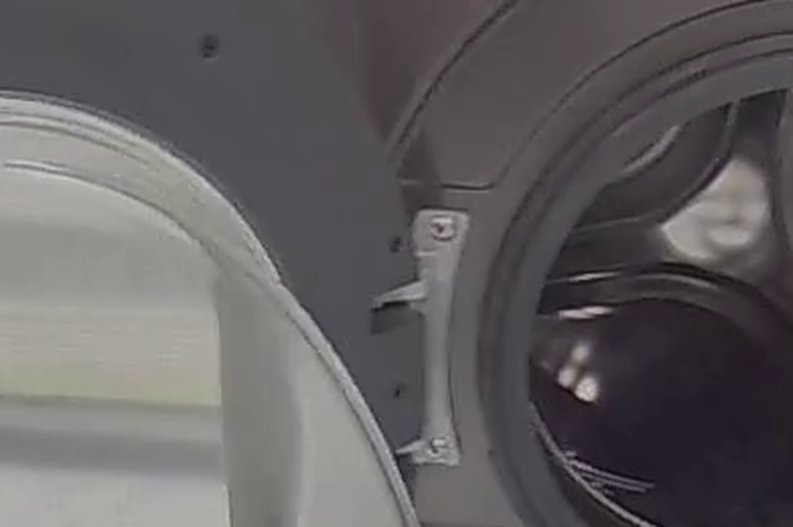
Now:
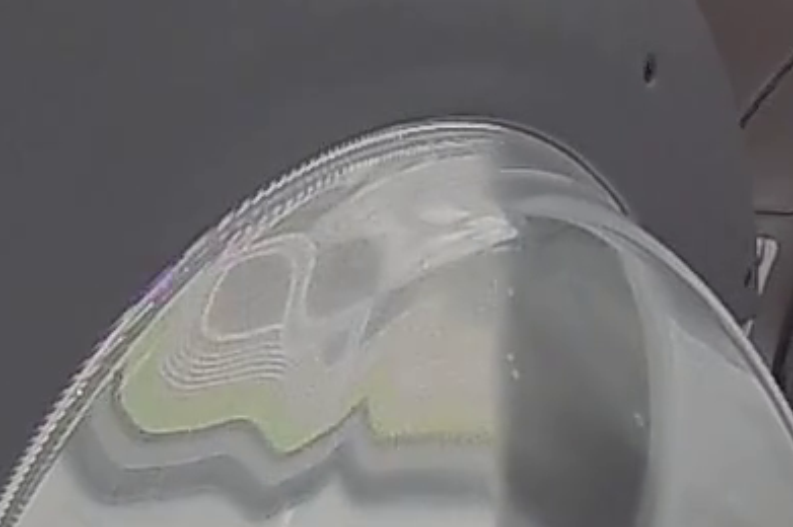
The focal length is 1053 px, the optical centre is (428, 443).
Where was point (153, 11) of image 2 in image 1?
out of view
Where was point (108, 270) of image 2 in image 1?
out of view
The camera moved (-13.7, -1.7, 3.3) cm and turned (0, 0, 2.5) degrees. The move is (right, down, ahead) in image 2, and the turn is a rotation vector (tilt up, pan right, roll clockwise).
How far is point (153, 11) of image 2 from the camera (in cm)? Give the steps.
Match in image 1: out of view, so can't triangulate
Depth by eye ~ 16.0 cm
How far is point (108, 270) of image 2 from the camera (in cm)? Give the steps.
Match in image 1: out of view, so can't triangulate
Depth by eye ~ 17.0 cm
